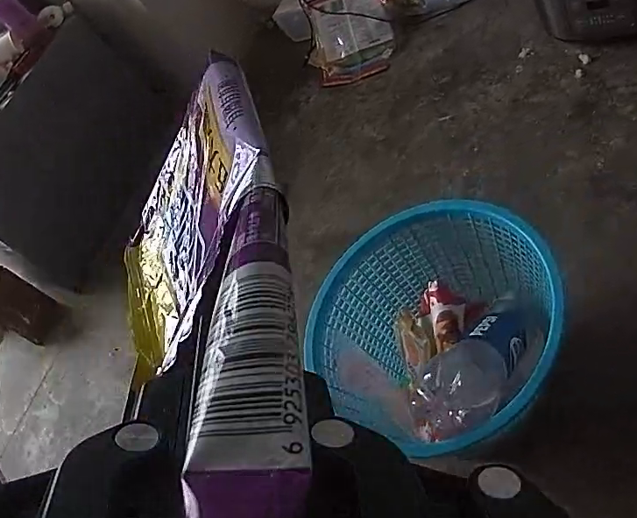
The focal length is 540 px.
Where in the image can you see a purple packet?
(243, 367)

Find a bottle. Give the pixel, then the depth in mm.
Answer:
[470,358], 443 mm

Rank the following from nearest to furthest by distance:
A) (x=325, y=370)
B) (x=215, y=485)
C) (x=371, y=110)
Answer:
(x=215, y=485), (x=325, y=370), (x=371, y=110)

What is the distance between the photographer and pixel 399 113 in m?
0.959

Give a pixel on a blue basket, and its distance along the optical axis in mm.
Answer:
(444, 315), 519 mm

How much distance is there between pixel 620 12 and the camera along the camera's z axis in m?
0.693

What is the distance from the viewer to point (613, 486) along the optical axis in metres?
0.487

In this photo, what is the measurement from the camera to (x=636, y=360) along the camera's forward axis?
0.544m

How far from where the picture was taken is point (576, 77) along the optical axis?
30.85 inches

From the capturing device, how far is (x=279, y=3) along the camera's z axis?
4.155 feet

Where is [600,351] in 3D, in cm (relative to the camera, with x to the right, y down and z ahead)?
(33.9, 11.5, 57.5)

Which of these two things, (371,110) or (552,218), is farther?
(371,110)

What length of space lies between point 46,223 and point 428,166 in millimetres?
834

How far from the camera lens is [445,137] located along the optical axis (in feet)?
2.872

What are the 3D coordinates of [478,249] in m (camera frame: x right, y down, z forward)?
(0.171, -0.007, 0.557)

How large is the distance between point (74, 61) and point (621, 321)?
1.223 meters

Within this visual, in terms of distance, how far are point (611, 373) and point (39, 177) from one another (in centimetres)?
114.3

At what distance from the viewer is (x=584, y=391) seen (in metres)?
0.561

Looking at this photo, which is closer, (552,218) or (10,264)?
(552,218)

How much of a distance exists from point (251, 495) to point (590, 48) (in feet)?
3.125
